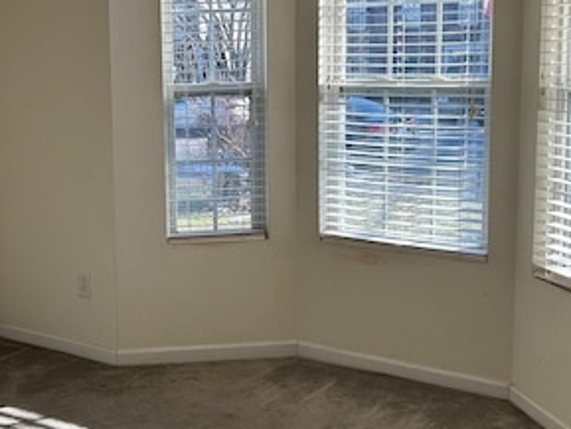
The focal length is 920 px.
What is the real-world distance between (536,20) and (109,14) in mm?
1836

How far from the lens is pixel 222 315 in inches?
175

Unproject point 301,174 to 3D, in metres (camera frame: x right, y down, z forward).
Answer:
(0.07, -0.19, 4.36)

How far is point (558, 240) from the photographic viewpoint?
3619 millimetres

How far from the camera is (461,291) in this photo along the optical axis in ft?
13.3

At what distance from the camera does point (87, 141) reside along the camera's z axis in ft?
14.1

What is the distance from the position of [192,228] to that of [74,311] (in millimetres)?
745

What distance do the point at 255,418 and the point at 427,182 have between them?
1.24 meters

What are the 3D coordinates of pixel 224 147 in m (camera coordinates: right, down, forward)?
(-0.29, -0.32, 4.35)

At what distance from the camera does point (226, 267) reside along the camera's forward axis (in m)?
4.40

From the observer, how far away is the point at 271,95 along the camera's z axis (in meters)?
4.30

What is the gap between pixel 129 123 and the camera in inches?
167

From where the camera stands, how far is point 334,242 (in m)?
4.33

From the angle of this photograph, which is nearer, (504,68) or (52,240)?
(504,68)

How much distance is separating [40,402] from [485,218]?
2.04 m

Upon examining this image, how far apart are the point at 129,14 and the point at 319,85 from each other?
0.93 metres

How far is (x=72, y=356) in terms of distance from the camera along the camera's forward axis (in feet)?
14.8

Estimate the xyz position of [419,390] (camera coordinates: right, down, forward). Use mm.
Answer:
(572, 758, 4118)

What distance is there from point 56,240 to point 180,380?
97 cm
